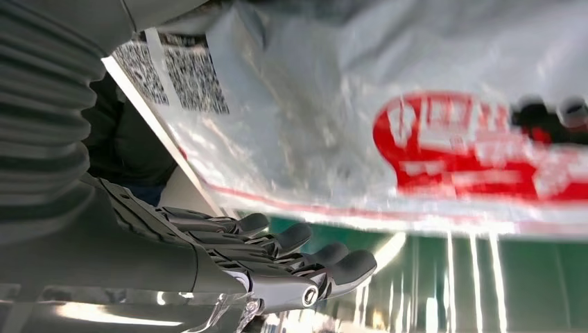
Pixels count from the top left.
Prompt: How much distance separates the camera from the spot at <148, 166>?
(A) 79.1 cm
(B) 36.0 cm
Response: A

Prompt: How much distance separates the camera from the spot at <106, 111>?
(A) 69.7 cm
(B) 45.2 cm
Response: A

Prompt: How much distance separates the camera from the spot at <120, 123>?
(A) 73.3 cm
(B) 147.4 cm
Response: A

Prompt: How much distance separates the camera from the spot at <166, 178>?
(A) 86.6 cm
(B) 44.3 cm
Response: A

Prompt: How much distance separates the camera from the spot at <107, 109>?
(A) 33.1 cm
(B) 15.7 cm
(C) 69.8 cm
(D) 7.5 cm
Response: C

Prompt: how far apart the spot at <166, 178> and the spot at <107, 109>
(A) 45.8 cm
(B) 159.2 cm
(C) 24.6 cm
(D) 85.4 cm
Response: C

